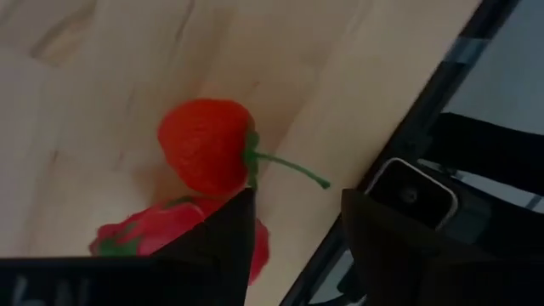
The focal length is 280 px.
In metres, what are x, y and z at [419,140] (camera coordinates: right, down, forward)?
(0.083, -0.008, 0.155)

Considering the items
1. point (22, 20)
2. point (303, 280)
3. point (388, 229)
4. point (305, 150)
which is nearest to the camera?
point (388, 229)

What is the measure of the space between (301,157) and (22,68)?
12.4 centimetres

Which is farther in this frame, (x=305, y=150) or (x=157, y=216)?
(x=305, y=150)

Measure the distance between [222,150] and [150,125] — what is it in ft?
0.12

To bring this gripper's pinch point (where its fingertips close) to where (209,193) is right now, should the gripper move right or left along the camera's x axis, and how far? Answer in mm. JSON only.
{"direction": "left", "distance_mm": 38}

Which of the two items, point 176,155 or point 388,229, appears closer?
point 388,229

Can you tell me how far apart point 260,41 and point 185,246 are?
0.303ft

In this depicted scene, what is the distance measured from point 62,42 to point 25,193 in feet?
0.23

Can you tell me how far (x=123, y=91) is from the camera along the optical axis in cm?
11.5

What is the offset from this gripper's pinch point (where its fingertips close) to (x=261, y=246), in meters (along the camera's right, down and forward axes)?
(-0.016, 0.022, 0.016)

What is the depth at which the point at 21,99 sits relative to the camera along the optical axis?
0.352ft

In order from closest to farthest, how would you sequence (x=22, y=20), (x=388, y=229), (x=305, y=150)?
(x=388, y=229)
(x=22, y=20)
(x=305, y=150)

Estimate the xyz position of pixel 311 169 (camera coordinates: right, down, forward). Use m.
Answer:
(0.021, 0.008, 0.152)

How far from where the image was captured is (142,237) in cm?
10.1

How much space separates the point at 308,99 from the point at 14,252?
0.520 feet

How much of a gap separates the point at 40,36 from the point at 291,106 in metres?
0.10

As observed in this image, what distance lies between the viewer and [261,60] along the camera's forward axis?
0.12m

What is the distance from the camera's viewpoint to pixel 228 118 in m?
0.12

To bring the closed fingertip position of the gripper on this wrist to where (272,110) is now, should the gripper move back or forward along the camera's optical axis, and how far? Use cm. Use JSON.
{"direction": "forward", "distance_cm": 2.4}

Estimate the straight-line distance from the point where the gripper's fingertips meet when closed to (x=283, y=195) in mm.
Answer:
45

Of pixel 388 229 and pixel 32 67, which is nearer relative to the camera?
pixel 388 229

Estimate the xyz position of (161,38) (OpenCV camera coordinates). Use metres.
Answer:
(-0.046, -0.047, 0.111)

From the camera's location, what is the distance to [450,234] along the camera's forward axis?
115 mm

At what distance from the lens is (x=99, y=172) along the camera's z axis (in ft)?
0.41

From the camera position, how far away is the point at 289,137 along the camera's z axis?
141 mm

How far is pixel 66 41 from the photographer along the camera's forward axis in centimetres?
10.4
